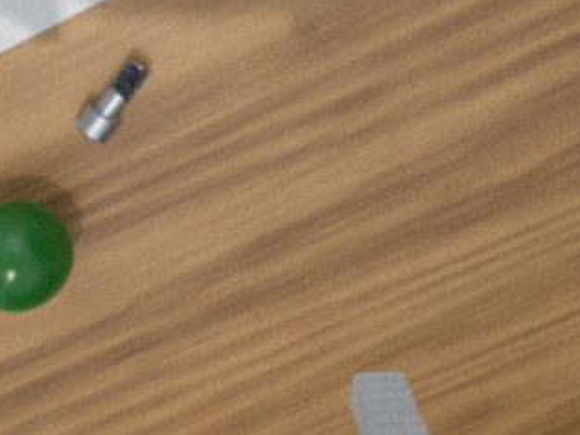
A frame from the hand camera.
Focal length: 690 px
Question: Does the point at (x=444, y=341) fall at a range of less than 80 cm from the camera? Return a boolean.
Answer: True

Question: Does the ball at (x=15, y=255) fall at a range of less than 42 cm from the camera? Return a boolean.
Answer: True

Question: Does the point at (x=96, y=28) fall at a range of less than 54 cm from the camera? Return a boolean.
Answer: True

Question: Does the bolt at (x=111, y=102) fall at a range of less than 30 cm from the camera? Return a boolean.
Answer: True

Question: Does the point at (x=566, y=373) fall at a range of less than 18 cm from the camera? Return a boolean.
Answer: False

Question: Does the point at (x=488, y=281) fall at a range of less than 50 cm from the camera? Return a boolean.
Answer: True

